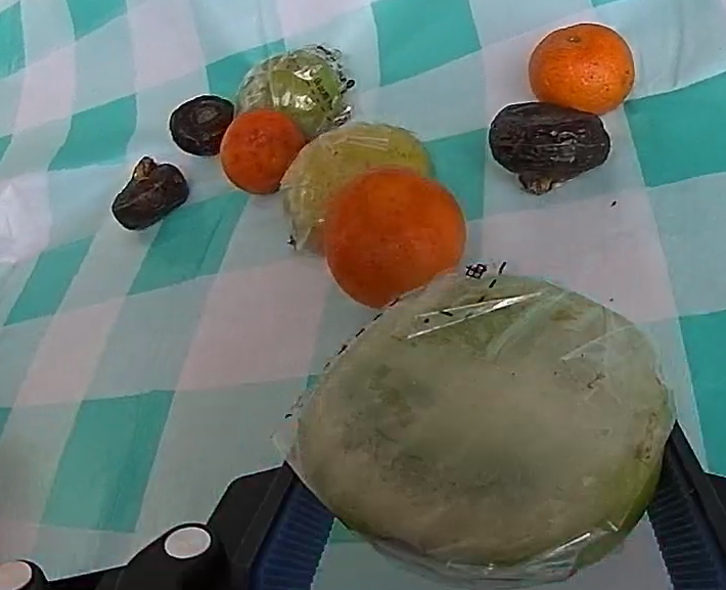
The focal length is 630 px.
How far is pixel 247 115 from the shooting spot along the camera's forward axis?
0.276 metres

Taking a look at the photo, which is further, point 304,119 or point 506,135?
point 304,119

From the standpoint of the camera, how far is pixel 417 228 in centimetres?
18.2

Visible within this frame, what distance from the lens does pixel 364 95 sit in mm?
316

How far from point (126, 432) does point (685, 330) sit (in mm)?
197

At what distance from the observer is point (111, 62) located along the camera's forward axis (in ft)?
1.295

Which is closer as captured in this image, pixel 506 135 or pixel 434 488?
pixel 434 488

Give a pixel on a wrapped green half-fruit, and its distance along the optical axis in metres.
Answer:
(488, 427), 0.096 metres

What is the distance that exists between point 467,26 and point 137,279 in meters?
0.203

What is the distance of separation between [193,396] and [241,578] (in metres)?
0.155

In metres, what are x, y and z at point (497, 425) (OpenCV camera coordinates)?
(0.021, 0.021, 0.096)

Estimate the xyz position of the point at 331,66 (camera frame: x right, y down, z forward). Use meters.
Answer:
(-0.019, -0.116, 0.309)

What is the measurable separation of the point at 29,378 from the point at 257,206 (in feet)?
0.478

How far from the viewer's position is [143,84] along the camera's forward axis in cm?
38.8

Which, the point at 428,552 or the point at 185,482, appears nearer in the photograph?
the point at 428,552

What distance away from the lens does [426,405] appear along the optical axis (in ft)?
0.336

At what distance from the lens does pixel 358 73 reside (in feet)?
1.070

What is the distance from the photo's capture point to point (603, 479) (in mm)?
87
